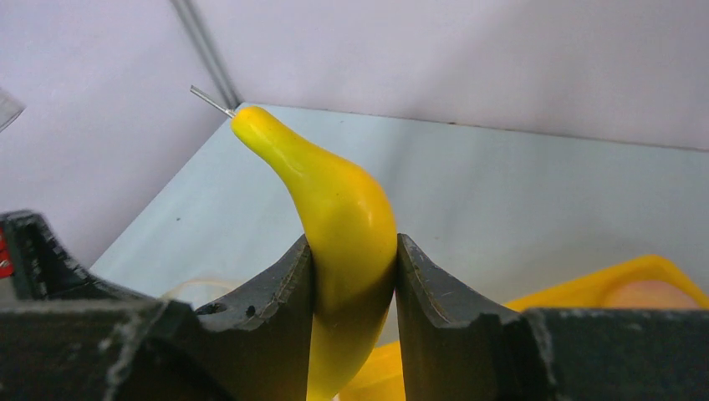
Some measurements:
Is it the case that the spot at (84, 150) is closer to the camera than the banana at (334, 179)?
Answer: No.
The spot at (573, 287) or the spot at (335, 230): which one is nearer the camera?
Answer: The spot at (335, 230).
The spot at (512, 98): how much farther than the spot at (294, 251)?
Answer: 0.481 meters.
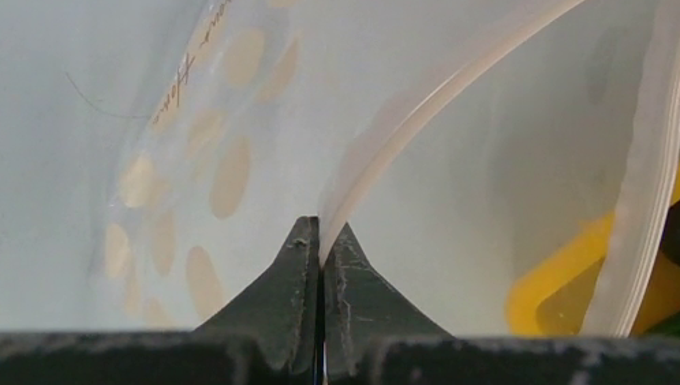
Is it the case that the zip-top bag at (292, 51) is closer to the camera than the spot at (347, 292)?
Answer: No.
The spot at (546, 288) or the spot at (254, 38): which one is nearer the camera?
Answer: The spot at (546, 288).
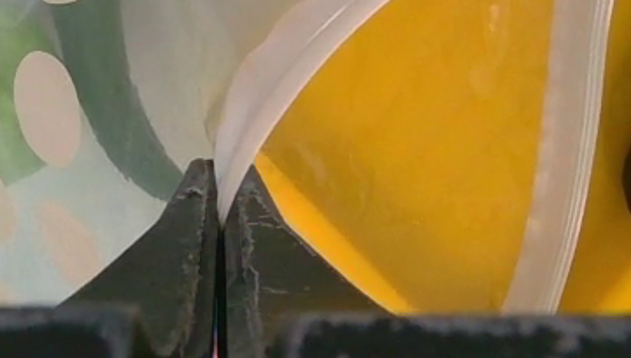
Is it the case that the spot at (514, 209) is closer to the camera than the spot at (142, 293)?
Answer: No.
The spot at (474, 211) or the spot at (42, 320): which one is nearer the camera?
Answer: The spot at (42, 320).
